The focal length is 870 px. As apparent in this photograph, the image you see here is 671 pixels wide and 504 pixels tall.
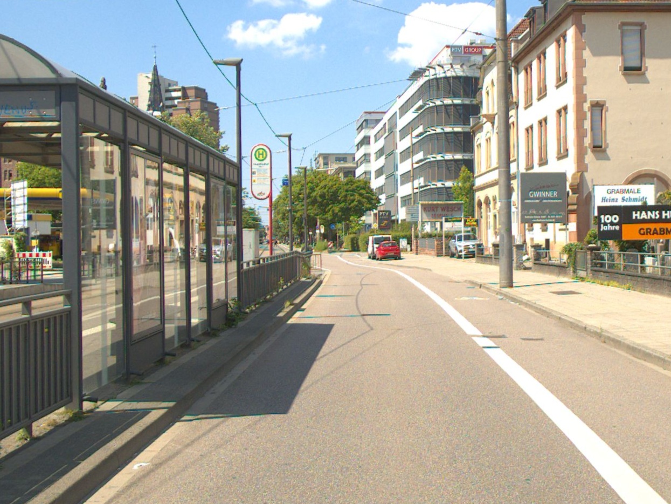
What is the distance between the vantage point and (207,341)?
1230 centimetres

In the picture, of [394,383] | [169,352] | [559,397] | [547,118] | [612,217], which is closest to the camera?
[559,397]

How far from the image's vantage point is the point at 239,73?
55.5 ft

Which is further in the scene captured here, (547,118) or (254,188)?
(547,118)

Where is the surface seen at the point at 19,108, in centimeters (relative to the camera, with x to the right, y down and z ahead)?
(-255, -111, 724)

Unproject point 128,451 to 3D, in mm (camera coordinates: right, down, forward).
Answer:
(-1436, 1321, 6226)

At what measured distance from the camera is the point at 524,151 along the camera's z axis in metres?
49.1

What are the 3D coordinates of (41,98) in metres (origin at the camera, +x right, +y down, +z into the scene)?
(-2.35, -1.18, 7.19)

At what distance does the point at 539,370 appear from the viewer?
1021 cm

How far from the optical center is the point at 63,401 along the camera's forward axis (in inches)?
275

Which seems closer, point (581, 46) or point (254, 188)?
point (254, 188)

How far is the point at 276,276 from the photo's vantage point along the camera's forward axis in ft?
72.0

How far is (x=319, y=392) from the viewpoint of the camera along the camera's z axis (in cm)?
894

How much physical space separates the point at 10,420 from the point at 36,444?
0.33 metres

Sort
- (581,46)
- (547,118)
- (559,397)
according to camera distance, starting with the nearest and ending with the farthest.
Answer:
(559,397), (581,46), (547,118)

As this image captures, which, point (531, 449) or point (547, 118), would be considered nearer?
point (531, 449)

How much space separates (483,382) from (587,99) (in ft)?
105

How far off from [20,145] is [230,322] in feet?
15.5

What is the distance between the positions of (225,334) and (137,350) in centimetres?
446

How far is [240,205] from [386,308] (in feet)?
15.3

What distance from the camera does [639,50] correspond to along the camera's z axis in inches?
1527

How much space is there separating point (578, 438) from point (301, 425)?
226 centimetres

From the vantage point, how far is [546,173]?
38944 mm
